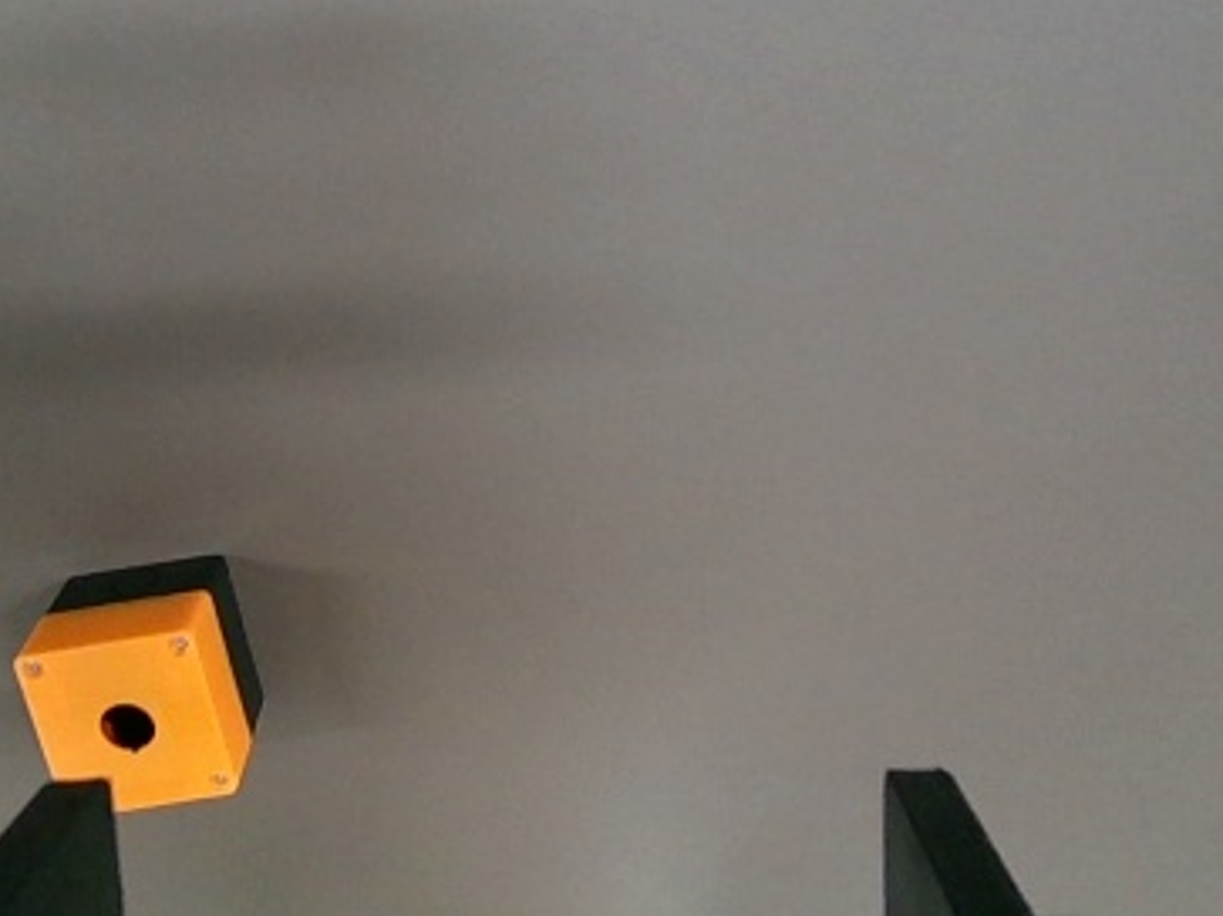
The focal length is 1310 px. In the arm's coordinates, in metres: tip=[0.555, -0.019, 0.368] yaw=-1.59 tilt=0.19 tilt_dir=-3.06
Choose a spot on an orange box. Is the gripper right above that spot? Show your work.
Orange box: pixel (133, 668)
Where the gripper would land: (530, 187)
Offset right in the image ≈ -0.161 m
Offset up in the image ≈ -0.177 m
Image right, in the arm's axes = (cos(yaw), sin(yaw)) = (cos(-1.59), sin(-1.59)) = (-0.019, -1.000)
Image up, in the arm's axes = (-sin(yaw), cos(yaw)) = (1.000, -0.019)
Move = offset right × image right + offset up × image up = -0.161 × (-0.019, -1.000) + (-0.177) × (1.000, -0.019) = (-0.174, 0.164) m
Goal = tip + move = (0.555, -0.019) + (-0.174, 0.164) = (0.381, 0.145) m
Distance to move = √((-0.174)² + 0.164²) = 0.239 m
Lined up (within 0.02 m)? 0.239 ≥ 0.02, so no
